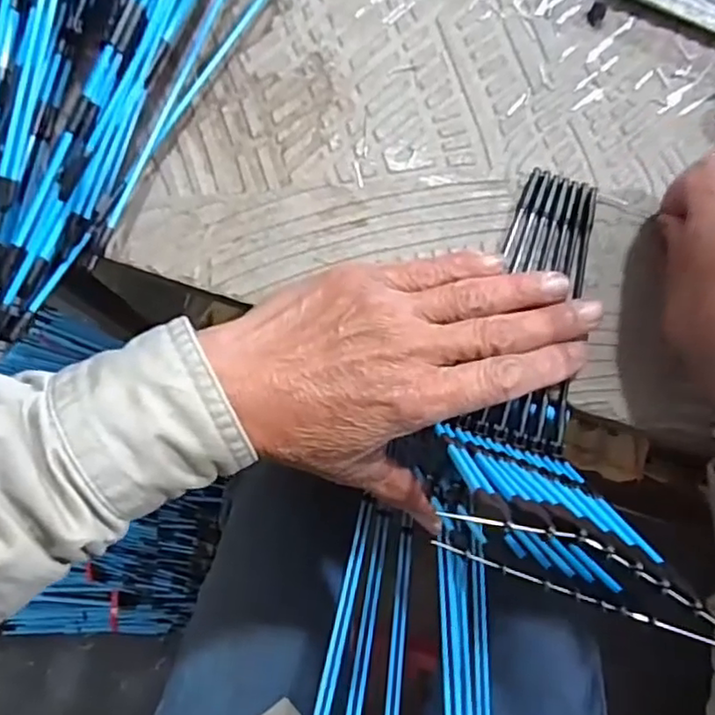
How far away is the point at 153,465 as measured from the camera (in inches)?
9.04

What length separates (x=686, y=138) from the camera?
311 millimetres

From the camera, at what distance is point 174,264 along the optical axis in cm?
28.1

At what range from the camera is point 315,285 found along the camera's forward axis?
264 mm

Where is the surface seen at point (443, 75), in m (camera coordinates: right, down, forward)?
(0.038, -0.125, 0.308)

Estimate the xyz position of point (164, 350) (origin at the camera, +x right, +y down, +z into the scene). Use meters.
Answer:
(-0.072, -0.001, 0.241)

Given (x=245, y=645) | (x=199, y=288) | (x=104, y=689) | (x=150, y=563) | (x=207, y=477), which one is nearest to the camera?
(x=207, y=477)

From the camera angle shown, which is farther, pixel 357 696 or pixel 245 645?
pixel 245 645

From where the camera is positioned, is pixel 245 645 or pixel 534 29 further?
pixel 245 645

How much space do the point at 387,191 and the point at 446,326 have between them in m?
0.071

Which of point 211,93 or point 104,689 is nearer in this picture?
point 211,93

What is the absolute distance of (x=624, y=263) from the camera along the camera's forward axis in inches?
11.75

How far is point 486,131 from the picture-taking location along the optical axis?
305 millimetres

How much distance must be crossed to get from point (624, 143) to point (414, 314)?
0.136m

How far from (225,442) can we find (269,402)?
2.2 cm

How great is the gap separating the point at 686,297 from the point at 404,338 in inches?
4.42

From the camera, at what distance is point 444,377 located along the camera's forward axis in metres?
0.259

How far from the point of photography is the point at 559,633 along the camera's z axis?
0.463 m

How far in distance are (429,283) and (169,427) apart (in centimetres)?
12.1

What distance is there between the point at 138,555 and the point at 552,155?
69.0cm

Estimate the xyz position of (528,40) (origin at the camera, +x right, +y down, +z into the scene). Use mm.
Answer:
(78, -143, 314)

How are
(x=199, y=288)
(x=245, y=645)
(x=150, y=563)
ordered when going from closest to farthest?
(x=199, y=288), (x=245, y=645), (x=150, y=563)

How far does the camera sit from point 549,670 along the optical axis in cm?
45.7
